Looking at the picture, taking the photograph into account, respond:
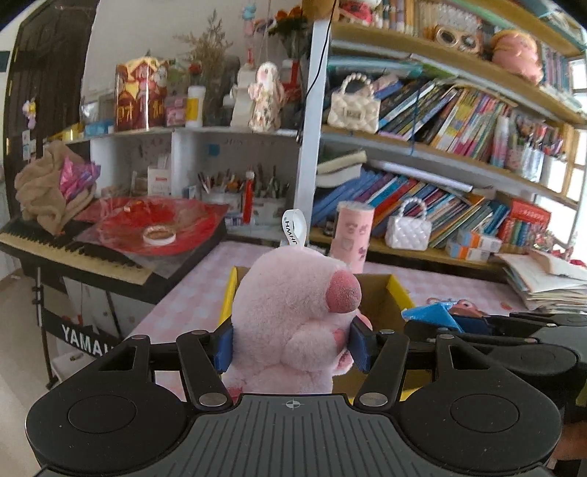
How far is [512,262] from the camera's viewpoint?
1.899 ft

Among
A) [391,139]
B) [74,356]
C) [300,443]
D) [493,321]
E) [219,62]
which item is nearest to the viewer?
[300,443]

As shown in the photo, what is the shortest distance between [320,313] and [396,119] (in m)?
0.677

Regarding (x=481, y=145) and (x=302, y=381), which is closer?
(x=302, y=381)

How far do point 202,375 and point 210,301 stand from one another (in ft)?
1.429

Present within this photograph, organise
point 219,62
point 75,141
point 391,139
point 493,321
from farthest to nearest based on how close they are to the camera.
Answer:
point 75,141
point 219,62
point 391,139
point 493,321

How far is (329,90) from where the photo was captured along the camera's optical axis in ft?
1.963

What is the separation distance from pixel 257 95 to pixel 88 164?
715 mm

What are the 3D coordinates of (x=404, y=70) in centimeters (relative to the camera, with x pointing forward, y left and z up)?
(53.8, -27.6, 46.1)

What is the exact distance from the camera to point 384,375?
0.230 ft

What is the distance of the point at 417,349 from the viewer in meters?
0.089

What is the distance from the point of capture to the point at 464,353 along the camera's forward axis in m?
0.078

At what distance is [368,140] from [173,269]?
0.607 meters

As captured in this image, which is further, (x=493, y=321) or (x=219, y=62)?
(x=219, y=62)

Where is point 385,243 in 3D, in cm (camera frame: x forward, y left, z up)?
(73.0, -25.1, 2.9)

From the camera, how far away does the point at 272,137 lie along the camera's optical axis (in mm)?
897

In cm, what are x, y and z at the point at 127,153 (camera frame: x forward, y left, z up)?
(95.4, 70.9, 42.5)

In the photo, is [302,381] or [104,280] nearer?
[302,381]

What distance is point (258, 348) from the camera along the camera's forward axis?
11.6cm

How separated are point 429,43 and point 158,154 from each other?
102.7 cm

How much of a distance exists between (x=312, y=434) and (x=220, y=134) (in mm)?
1039

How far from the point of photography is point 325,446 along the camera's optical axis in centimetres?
4.5

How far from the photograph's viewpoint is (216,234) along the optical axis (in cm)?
69.1
